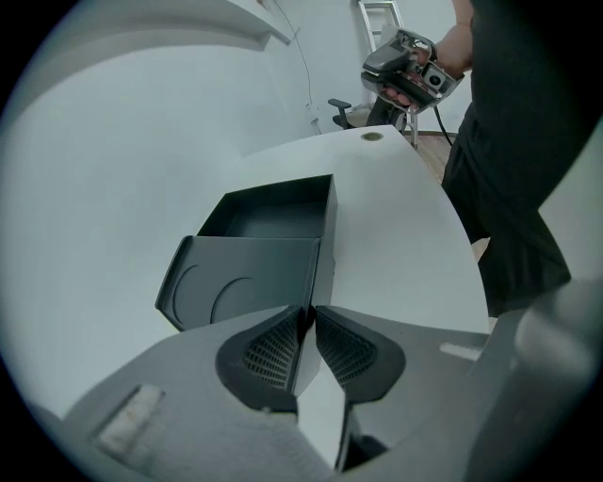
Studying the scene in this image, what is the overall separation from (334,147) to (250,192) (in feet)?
0.902

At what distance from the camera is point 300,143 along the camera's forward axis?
1.448 ft

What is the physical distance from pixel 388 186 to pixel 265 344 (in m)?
0.296

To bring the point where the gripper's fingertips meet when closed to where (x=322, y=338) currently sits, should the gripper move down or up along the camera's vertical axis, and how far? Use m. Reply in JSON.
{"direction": "down", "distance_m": 0.026}

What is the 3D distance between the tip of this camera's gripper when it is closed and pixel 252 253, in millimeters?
85

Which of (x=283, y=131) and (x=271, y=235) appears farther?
(x=283, y=131)

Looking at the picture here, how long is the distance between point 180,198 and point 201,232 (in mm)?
177

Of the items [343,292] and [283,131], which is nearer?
[343,292]

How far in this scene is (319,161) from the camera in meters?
0.342

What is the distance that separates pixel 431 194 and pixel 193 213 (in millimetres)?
562

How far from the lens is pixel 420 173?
0.229m

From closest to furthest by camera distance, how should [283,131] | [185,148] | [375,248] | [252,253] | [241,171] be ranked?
[252,253], [375,248], [185,148], [241,171], [283,131]

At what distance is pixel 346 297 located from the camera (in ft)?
0.558

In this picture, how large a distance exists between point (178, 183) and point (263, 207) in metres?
0.258

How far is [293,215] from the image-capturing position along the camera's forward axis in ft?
0.839

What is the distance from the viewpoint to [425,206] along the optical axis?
0.195 m

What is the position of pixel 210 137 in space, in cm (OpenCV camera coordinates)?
(-30.4, -33.7, 36.2)

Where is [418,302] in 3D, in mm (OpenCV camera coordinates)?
(143, 78, 138)

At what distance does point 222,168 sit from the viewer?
0.434 m

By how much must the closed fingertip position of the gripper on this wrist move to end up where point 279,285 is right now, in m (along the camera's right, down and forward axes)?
(-0.030, -0.010, 0.020)

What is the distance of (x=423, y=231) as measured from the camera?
0.177 metres

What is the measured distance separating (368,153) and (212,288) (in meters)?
0.413

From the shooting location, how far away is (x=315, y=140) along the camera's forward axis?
0.421m

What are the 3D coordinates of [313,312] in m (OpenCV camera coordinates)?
(0.009, 0.062, 0.114)

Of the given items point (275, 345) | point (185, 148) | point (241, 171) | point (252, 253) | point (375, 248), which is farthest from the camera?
point (241, 171)

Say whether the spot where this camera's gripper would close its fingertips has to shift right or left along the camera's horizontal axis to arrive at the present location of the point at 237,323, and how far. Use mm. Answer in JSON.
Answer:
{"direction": "left", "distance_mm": 47}
